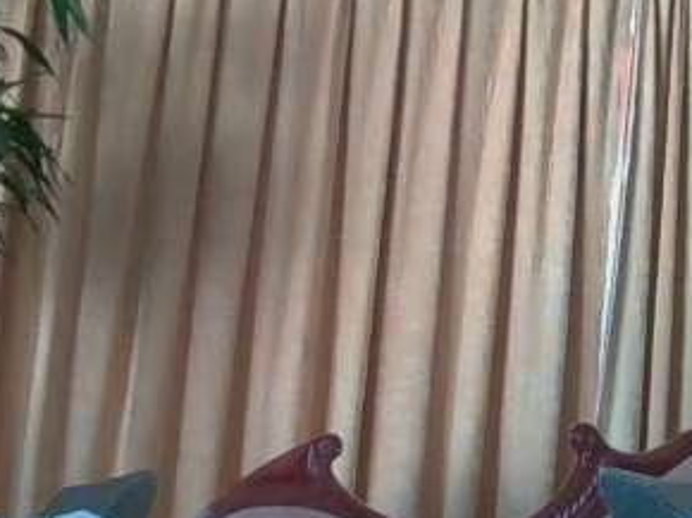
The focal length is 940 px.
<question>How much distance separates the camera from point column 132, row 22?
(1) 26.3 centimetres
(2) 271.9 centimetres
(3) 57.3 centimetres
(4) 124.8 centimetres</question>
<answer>2</answer>
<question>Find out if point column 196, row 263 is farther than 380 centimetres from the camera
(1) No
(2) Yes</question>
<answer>1</answer>
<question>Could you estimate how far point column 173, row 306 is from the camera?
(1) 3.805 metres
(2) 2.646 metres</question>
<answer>2</answer>
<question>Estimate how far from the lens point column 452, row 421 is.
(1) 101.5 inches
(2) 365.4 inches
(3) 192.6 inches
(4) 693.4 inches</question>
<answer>1</answer>
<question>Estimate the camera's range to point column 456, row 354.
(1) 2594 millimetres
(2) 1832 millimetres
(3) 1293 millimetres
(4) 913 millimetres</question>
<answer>1</answer>
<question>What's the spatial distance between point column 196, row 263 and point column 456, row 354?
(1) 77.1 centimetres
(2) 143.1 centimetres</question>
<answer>1</answer>
